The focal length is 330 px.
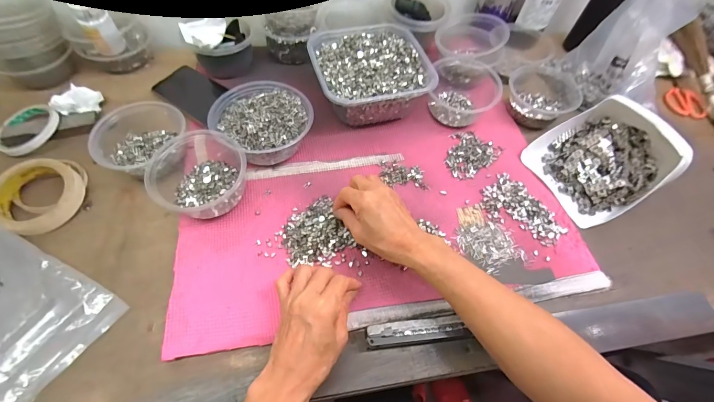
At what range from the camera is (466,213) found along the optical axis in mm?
458

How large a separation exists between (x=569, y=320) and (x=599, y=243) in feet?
0.443

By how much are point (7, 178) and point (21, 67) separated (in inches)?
8.18

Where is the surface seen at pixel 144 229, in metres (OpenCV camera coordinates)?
(-0.272, 0.037, 0.426)

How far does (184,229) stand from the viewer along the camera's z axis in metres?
0.421

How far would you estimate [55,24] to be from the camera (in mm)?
512

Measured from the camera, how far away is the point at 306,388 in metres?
0.296

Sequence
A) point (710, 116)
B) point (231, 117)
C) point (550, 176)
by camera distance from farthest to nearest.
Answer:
point (710, 116) → point (550, 176) → point (231, 117)

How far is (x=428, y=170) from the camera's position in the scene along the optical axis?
49.3 centimetres

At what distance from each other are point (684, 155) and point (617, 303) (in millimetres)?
221

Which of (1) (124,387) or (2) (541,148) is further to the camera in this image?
(2) (541,148)

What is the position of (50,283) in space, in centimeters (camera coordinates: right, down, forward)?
(-34.8, 9.3, 37.7)

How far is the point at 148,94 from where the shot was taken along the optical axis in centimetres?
55.2

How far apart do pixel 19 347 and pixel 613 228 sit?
72.6 cm

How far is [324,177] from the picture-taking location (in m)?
0.475

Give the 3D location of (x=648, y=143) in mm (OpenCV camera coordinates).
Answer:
(440, -88, 502)

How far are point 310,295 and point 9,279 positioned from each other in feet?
1.154

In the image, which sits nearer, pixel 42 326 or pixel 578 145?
pixel 42 326

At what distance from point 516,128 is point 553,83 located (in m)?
0.134

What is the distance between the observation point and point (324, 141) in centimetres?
50.8

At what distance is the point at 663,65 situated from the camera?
0.675m

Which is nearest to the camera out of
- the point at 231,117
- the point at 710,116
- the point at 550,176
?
the point at 231,117

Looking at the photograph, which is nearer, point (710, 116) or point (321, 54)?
point (321, 54)
